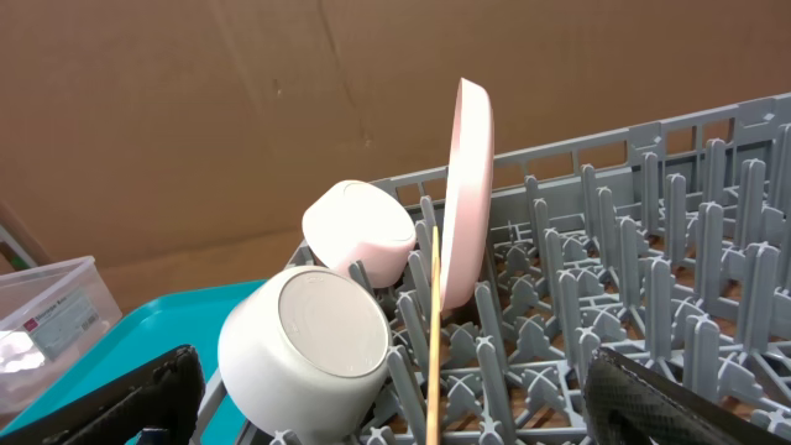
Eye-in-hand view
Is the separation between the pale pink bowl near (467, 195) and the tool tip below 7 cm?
no
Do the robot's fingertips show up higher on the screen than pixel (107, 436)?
Yes.
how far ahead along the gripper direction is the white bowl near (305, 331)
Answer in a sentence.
The approach depth from the fingertips to the white bowl near (305, 331) is about 119 mm.
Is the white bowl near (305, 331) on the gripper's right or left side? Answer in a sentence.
In this image, the white bowl near (305, 331) sits on the gripper's left.
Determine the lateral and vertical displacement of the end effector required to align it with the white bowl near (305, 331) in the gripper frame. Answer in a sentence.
Aligning the claw with the white bowl near (305, 331) in the gripper frame takes 52 mm left and 89 mm down.
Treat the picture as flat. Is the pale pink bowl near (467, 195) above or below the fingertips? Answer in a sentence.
The pale pink bowl near (467, 195) appears above the fingertips in the picture.
